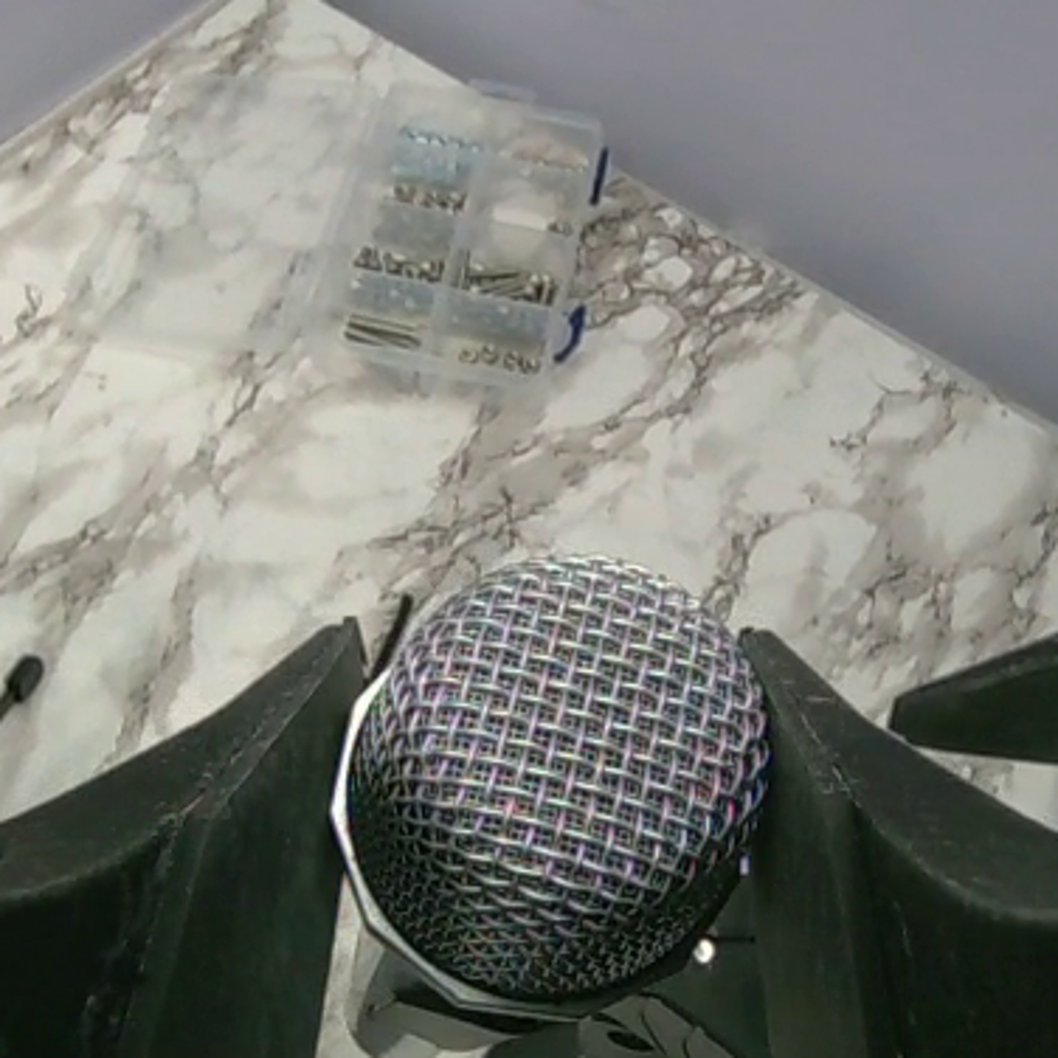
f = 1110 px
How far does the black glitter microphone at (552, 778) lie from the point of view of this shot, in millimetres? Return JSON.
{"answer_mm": 118}
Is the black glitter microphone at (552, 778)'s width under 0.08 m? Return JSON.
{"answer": true}
